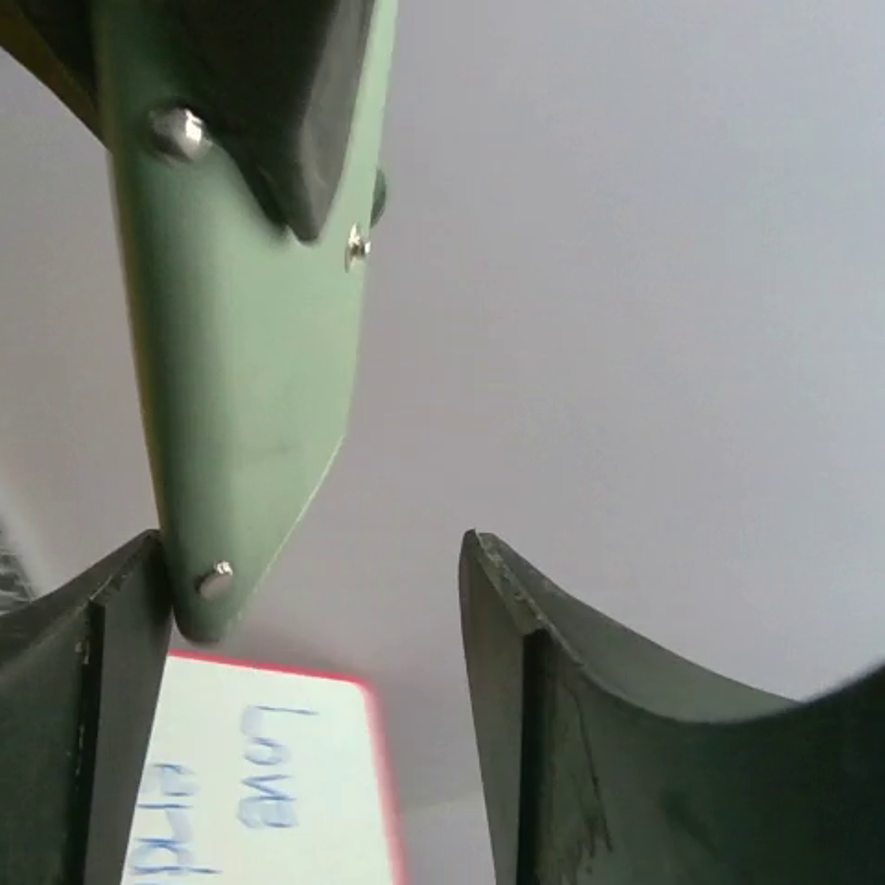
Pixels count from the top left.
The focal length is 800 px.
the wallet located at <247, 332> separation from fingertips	5.7cm
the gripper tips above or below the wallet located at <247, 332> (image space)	below
